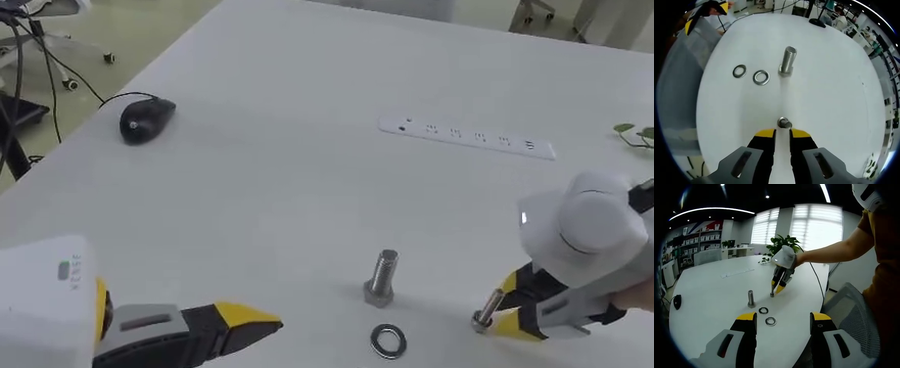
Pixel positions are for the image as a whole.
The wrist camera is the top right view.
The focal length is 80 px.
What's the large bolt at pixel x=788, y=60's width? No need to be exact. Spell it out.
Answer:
Eighteen millimetres
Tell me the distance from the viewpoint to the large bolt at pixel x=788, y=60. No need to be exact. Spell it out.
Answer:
One hundred thirty-three millimetres
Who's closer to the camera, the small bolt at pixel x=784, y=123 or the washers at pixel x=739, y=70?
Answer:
The small bolt
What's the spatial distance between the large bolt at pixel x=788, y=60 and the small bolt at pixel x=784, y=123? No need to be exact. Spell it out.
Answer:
One hundred nine millimetres
